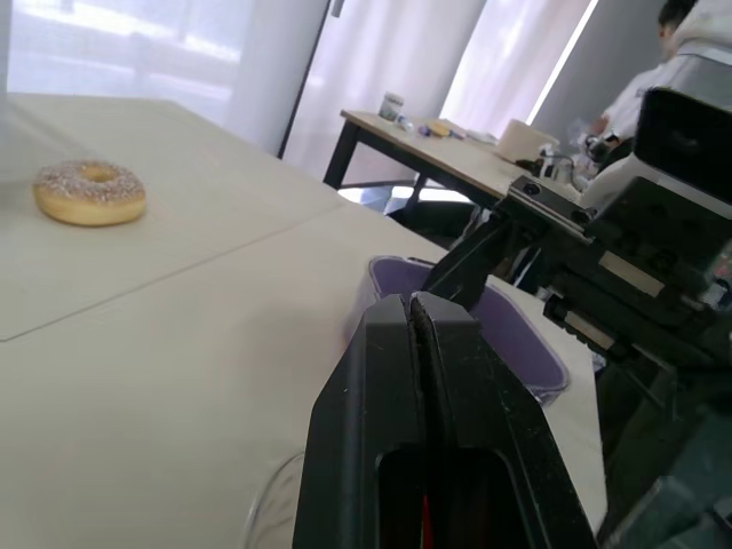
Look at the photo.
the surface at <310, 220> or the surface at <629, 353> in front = The surface at <629, 353>.
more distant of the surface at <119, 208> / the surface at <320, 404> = The surface at <119, 208>.
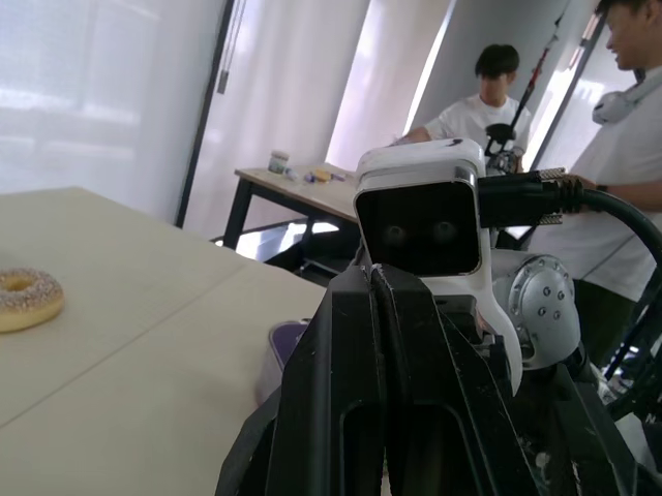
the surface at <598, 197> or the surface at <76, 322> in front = The surface at <598, 197>.
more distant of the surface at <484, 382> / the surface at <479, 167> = The surface at <479, 167>.
